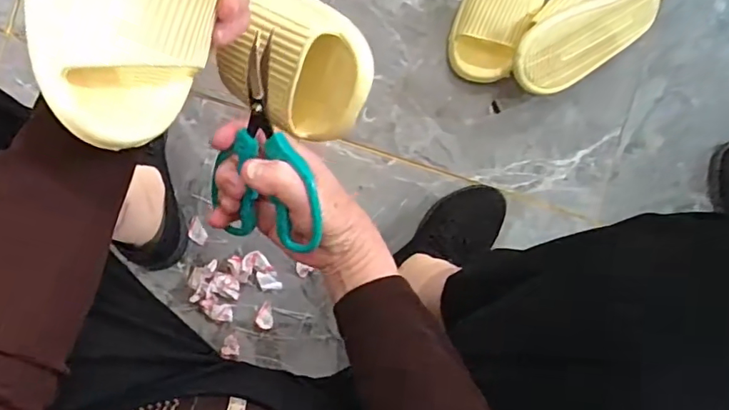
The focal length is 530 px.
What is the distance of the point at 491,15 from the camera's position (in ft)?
2.238

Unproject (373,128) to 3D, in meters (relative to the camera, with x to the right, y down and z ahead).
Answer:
(0.011, -0.099, 0.694)

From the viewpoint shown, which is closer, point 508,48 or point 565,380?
point 565,380

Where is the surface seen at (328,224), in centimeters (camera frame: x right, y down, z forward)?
(-2.5, 1.3, 36.5)

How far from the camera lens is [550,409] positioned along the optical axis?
39.9 cm

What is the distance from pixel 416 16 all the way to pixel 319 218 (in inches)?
17.13

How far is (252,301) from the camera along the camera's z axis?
2.200 feet

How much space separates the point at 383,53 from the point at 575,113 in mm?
276

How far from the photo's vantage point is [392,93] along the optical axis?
696 mm

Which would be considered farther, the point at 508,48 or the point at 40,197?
the point at 508,48

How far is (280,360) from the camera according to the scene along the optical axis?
2.241ft

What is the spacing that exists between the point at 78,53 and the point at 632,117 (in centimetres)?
71.1

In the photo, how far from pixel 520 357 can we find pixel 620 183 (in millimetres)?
431

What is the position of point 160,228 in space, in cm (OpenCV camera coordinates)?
(-22.6, 2.6, 58.2)

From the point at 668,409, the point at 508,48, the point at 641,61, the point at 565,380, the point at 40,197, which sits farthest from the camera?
the point at 641,61

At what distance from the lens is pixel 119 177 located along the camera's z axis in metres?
0.317

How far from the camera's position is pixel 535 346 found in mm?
417

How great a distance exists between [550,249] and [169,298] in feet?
1.520

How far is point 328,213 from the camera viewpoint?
0.364 m

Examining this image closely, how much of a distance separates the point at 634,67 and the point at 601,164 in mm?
144

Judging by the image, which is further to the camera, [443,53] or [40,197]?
[443,53]

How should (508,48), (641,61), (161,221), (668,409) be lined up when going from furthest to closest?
(641,61) → (508,48) → (161,221) → (668,409)

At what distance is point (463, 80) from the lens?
0.710m
